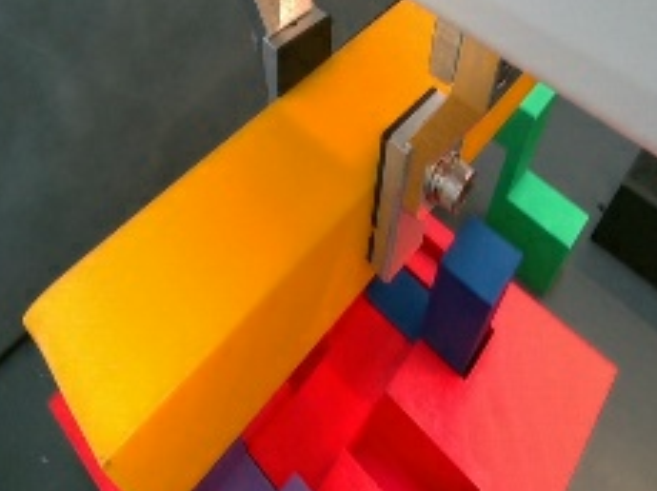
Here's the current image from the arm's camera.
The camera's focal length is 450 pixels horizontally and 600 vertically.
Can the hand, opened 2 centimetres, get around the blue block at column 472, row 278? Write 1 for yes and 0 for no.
0
